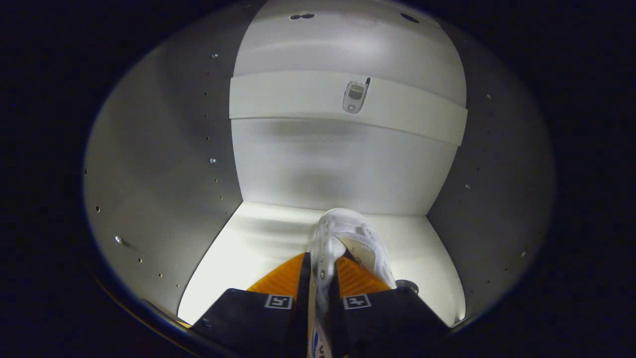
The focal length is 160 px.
> What's the distance from my viewpoint to the spot at pixel x=314, y=138 in centimetres?
21.1
> Tell me how far into the scene the bright cabinet floor @ x=248, y=248 sits, measured from the camera. Use centimetres.
17.6
> In the actual world, the spot at pixel x=363, y=158 is how far from the spot at pixel x=383, y=91 in centimetres?
11.3
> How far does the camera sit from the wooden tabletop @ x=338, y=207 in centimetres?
can't see any wooden tabletop
